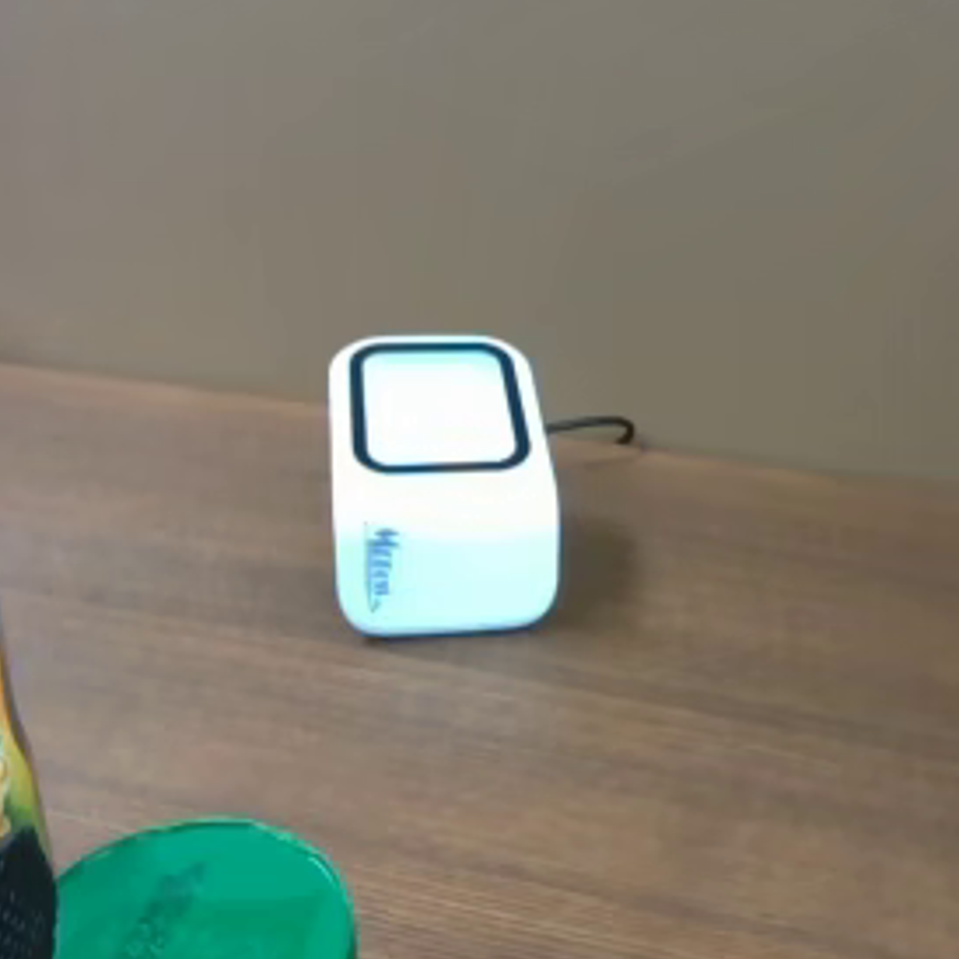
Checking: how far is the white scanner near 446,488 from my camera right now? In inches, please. 18 in, roughly.
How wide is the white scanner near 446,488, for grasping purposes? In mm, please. Around 86 mm across.
